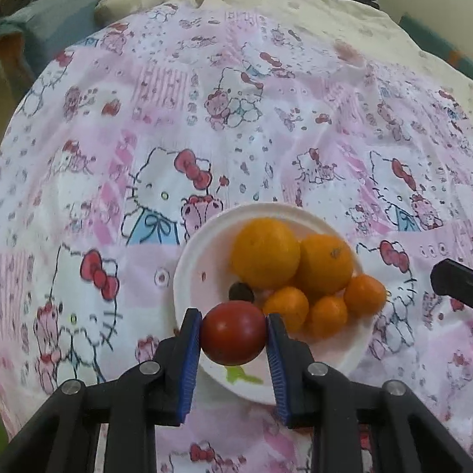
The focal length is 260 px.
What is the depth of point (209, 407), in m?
0.200
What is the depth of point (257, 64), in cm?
41.0
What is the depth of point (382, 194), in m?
0.322
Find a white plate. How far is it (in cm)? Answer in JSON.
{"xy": [188, 273], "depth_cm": 23.1}
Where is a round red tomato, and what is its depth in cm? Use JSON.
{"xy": [233, 332], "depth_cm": 10.5}
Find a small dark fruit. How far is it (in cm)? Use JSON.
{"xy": [242, 293], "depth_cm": 23.6}
